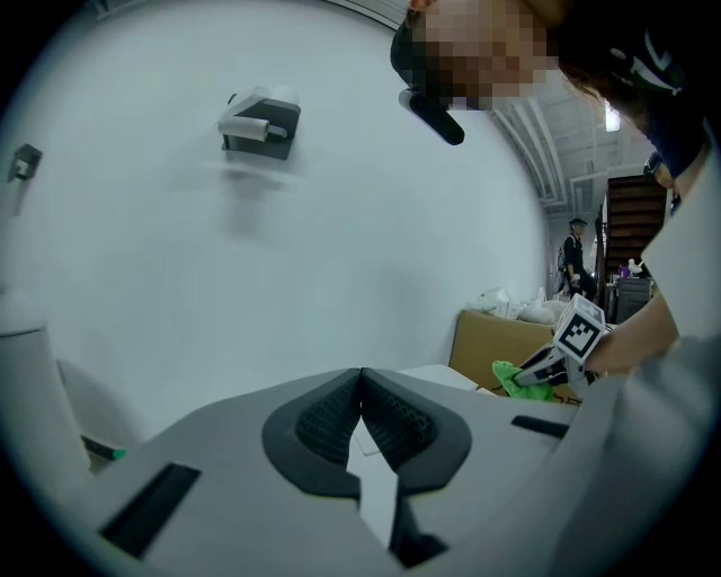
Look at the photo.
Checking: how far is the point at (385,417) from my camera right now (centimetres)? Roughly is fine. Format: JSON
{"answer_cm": 8}

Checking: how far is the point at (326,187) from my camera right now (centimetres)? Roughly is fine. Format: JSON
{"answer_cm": 43}

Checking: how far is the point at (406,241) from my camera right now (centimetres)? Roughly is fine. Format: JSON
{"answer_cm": 55}

